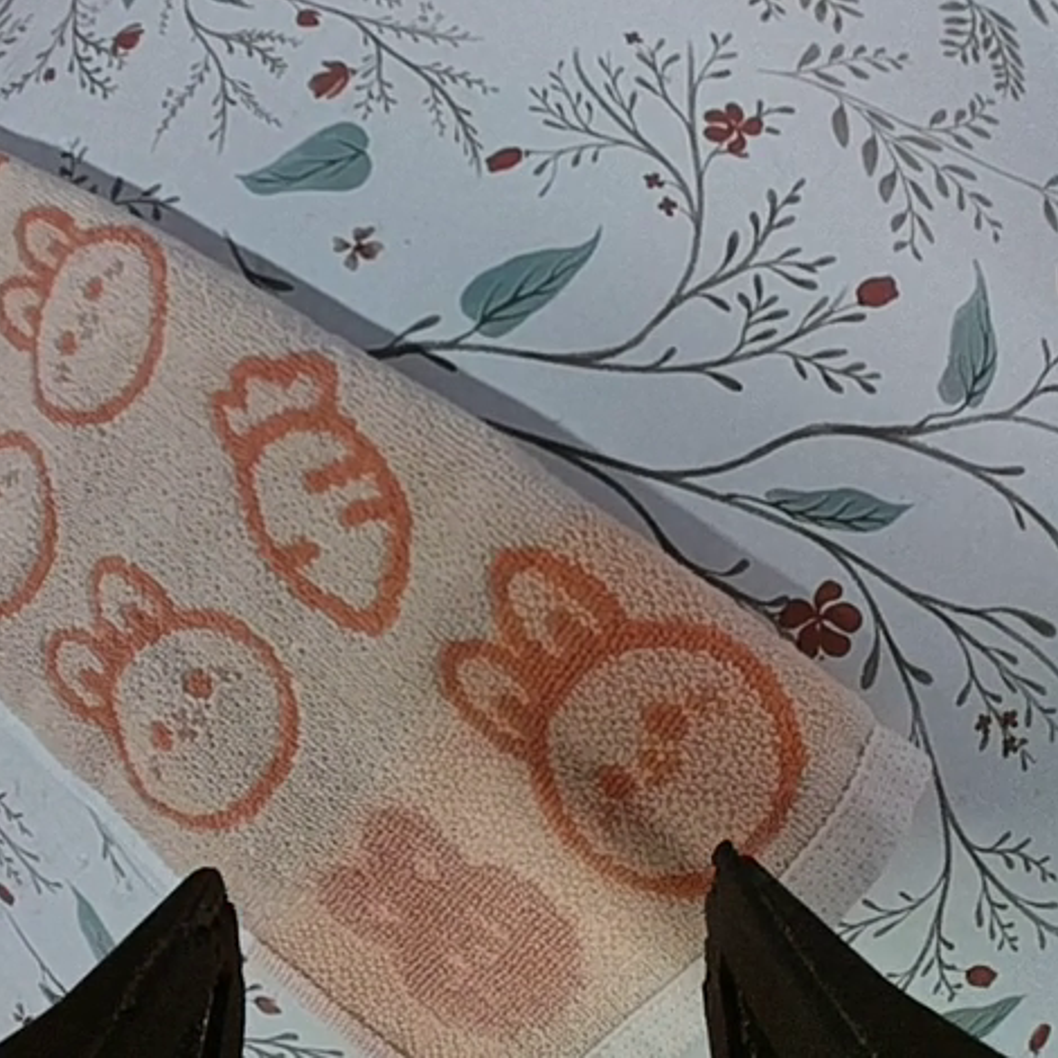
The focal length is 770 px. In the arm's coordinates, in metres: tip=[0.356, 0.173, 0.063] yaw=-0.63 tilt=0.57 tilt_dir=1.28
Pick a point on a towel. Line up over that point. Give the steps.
Towel: at (365, 674)
Spot straight below the gripper: (522, 809)
Offset right in the picture ~ -0.032 m
Offset up in the picture ~ 0.025 m
Picture right, in the arm's axes = (cos(yaw), sin(yaw)) = (cos(-0.63), sin(-0.63)) = (0.808, -0.589)
Picture up, in the arm's axes = (-sin(yaw), cos(yaw)) = (0.589, 0.808)
Move = offset right * picture right + offset up * picture up = -0.032 * (0.808, -0.589) + 0.025 * (0.589, 0.808) = (-0.011, 0.039) m
Goal = tip + move = (0.356, 0.173) + (-0.011, 0.039) = (0.345, 0.212) m
Distance to move = sqrt((-0.011)**2 + 0.039**2) = 0.041 m
Lined up before the move (within 0.02 m)? 0.041 >= 0.02, so no
